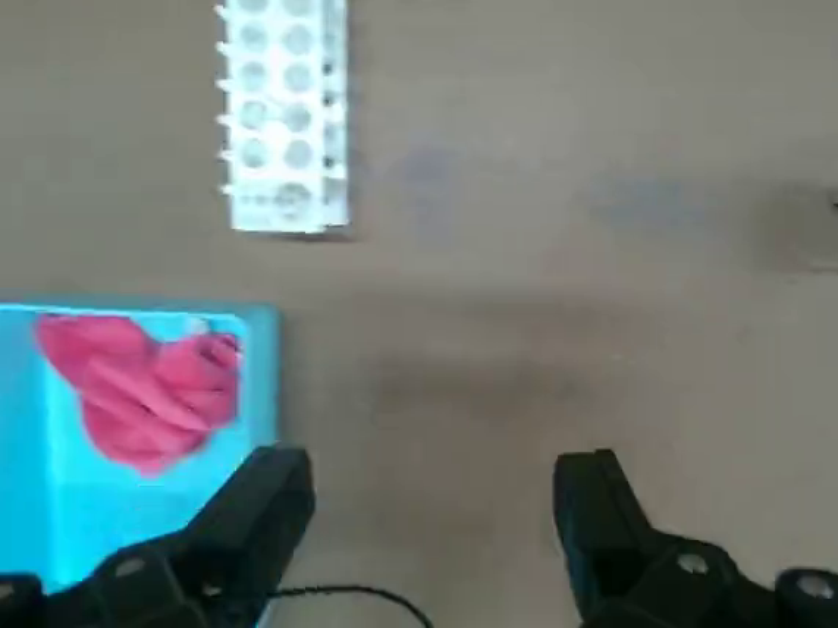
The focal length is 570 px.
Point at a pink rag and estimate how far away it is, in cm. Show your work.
Pixel: (154, 399)
Edges: (131, 465), (138, 326)
Size in the image = sqrt((138 - 131)**2 + (465 - 326)**2) = 139 px
True size ~ 12.9 cm
Depth = focal length * true size / size in the image = 570 * 12.9 / 139 = 52.9 cm
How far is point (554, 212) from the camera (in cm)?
53.8
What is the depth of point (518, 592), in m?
0.594
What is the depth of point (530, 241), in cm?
54.1
